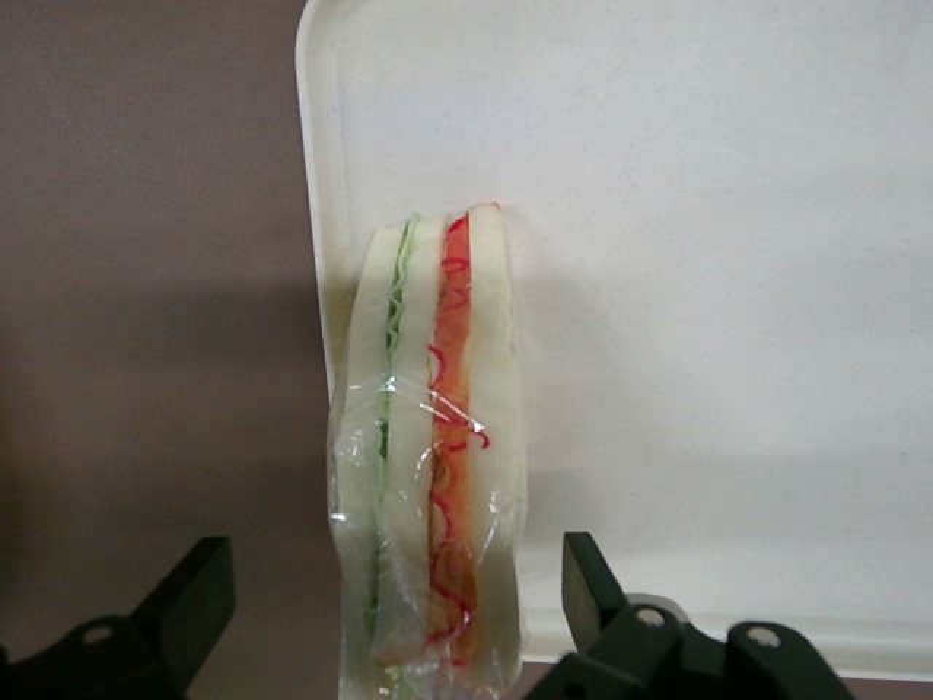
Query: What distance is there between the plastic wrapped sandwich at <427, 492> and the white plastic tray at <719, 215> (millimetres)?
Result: roughly 138mm
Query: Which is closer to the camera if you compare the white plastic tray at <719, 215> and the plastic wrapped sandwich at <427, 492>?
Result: The plastic wrapped sandwich is closer.
